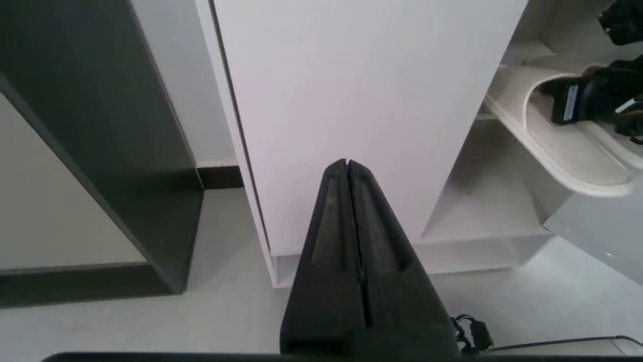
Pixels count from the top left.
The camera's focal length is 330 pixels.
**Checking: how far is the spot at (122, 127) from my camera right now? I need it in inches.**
16.0 inches

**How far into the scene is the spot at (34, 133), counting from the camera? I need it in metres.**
0.285 metres

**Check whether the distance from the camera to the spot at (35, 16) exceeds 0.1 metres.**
yes

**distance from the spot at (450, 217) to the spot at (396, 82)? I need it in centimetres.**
31.4 centimetres

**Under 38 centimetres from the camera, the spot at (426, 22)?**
yes

